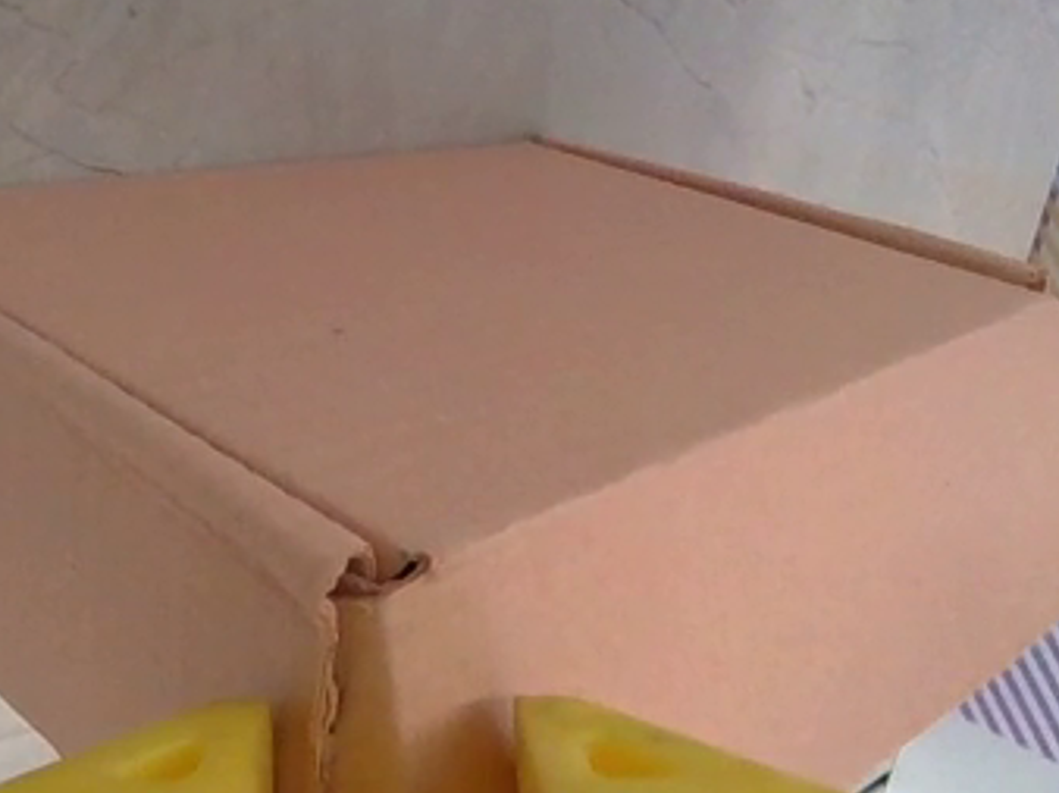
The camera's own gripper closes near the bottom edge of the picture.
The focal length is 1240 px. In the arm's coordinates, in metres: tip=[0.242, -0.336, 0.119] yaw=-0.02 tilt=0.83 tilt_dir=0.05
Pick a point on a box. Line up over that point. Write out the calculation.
Box: pixel (462, 387)
Spot straight below the gripper: (169, 618)
Error right in the picture ≈ 0.031 m
Error up in the picture ≈ 0.014 m
Picture right, in the arm's axes = (cos(yaw), sin(yaw)) = (cos(-0.02), sin(-0.02)) = (1.000, -0.020)
Picture up, in the arm's axes = (-sin(yaw), cos(yaw)) = (0.020, 1.000)
Move = error right × picture right + error up × picture up = 0.031 × (1.000, -0.020) + 0.014 × (0.020, 1.000) = (0.031, 0.013) m
Target = tip + move = (0.242, -0.336) + (0.031, 0.013) = (0.273, -0.323) m
Distance to move = √(0.031² + 0.013²) = 0.034 m
Lined up already (within 0.02 m)? 0.034 ≥ 0.02, so no
